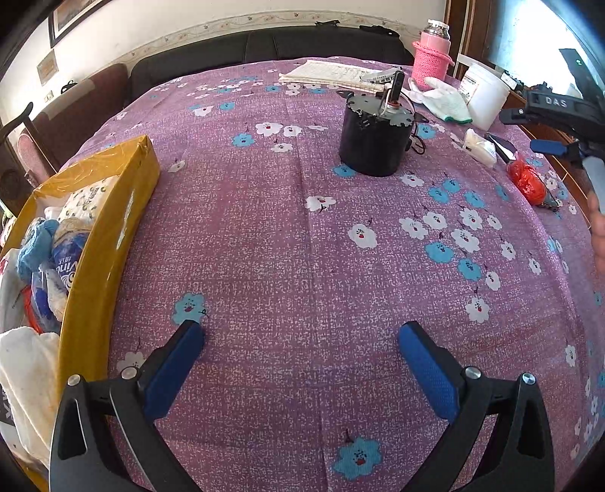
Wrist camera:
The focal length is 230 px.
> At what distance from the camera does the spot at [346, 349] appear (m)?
0.107 m
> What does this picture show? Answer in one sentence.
A gripper's two blue-padded fingers reach over a purple cloth with white and blue flowers, on which sit a black cylindrical device, a white tub, a pink container and other items, with a yellow box of assorted things at the left.
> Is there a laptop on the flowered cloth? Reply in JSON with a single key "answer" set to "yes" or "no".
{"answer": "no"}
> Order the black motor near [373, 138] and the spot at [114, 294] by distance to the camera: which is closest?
the spot at [114, 294]
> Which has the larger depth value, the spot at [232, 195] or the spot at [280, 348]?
the spot at [232, 195]
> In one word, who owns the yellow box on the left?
Unknown
